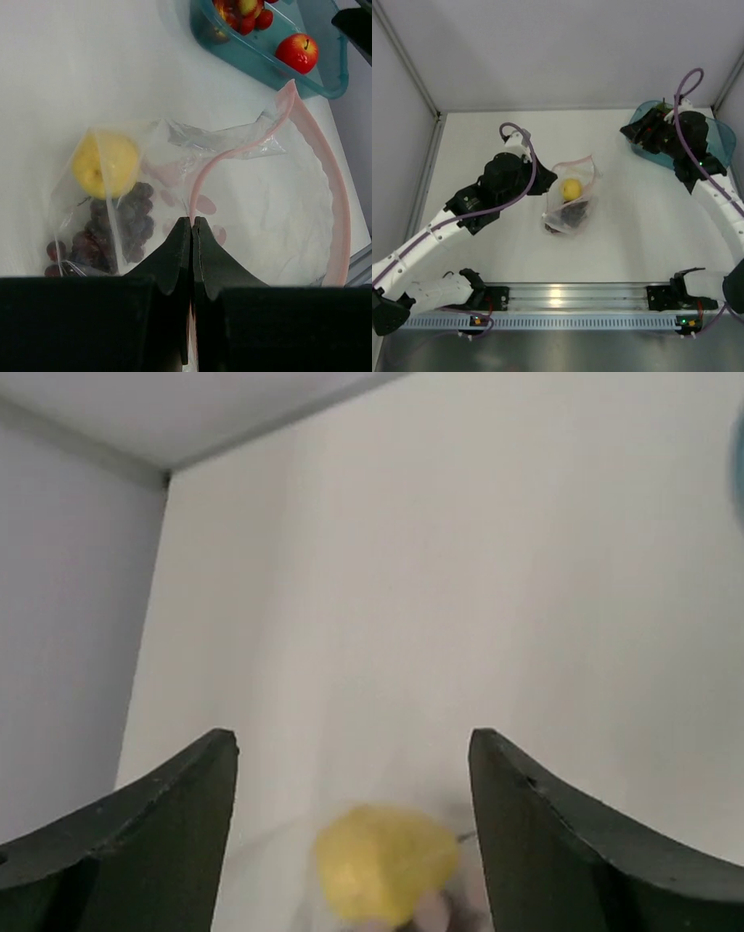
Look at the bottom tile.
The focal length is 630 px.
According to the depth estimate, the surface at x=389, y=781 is 49.2 centimetres from the camera.
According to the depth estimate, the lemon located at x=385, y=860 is 37.8 centimetres from the camera.
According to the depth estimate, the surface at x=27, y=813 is 79.7 centimetres from the camera.
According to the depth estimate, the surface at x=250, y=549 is 69.7 centimetres from the camera.
